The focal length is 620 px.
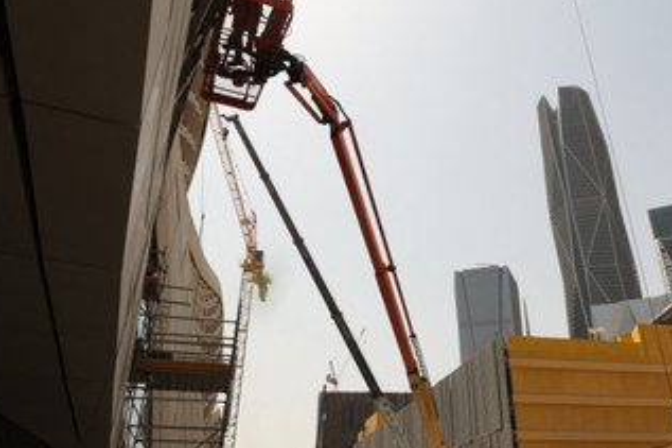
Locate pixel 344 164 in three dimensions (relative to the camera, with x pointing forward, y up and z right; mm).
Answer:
(17717, 1787, 345)

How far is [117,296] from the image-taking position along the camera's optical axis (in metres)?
4.60

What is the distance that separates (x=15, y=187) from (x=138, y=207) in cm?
90

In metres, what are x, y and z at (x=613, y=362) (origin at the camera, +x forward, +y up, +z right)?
(27.46, -6.15, 12.72)

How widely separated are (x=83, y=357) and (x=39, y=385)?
166 centimetres

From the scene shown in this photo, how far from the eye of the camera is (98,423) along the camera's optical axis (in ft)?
29.7

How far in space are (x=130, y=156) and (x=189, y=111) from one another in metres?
15.8

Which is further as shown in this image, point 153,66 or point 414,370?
point 414,370

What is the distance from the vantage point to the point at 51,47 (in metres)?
2.22

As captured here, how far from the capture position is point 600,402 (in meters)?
26.6

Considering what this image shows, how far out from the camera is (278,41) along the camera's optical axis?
12469 mm

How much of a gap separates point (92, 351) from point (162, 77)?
351cm

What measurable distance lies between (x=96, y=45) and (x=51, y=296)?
2.90 metres

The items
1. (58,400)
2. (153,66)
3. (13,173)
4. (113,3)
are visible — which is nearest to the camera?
(113,3)

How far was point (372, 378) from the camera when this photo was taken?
26533 millimetres

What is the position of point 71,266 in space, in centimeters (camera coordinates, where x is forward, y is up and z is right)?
(405, -23, -159)

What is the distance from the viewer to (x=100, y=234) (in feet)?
11.8

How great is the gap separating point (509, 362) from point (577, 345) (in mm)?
3516

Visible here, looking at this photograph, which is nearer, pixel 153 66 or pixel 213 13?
pixel 153 66

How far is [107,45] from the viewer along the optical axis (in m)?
2.19

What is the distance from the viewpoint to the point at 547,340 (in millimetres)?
27398

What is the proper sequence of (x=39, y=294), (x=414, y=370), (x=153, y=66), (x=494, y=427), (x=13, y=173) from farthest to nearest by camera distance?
(x=494, y=427) → (x=414, y=370) → (x=39, y=294) → (x=13, y=173) → (x=153, y=66)
